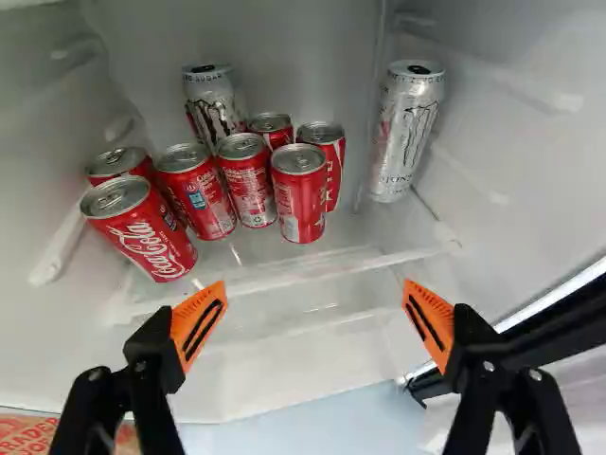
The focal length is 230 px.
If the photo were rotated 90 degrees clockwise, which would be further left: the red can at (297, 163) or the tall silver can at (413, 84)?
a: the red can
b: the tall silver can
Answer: a
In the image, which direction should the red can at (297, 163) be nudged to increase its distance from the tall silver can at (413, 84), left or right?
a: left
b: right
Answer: a
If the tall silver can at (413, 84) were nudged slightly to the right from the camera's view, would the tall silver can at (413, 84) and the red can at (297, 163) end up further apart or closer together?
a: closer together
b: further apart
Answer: b
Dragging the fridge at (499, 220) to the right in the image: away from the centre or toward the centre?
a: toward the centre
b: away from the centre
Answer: b
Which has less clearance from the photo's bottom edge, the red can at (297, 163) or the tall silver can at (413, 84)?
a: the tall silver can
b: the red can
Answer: b
